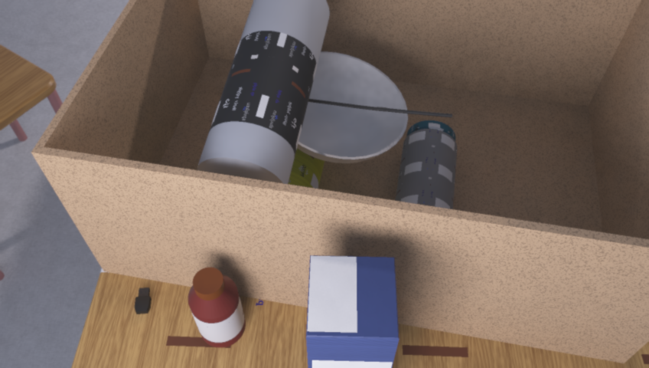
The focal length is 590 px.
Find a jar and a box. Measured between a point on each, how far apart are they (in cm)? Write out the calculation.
Jar: pixel (428, 165), depth ≈ 70.9 cm
Box: pixel (351, 312), depth ≈ 45.7 cm
Gap across the image ≈ 16.0 cm
Depth gap = 70.9 − 45.7 = 25.2 cm
Distance = √(gap across the image² + depth gap²) = √(16.0² + 25.2²) = 29.9 cm
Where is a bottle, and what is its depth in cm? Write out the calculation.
Location: (216, 307)
Opposite edges: (193, 314), (240, 299)
Apparent size = √((240 − 193)² + (314 − 299)²) = 49 px
True size ≈ 4.8 cm
Depth = focal length × true size / apparent size = 590 × 4.8 / 49 = 57.8 cm
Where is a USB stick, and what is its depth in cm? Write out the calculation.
Location: (143, 301)
Opposite edges: (142, 287), (142, 313)
Apparent size = 313 − 287 = 26 px
True size ≈ 3.1 cm
Depth = focal length × true size / apparent size = 590 × 3.1 / 26 = 70.3 cm
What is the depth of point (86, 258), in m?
1.718
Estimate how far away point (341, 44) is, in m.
0.865
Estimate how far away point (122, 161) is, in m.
0.524
